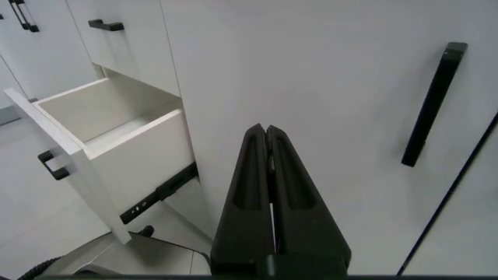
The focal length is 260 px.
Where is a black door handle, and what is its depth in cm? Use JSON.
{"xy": [454, 53], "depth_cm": 16.6}
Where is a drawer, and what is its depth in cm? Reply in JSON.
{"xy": [130, 50], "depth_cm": 48.3}
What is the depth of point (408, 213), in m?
0.274
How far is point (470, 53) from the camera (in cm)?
17.6
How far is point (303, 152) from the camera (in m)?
0.325
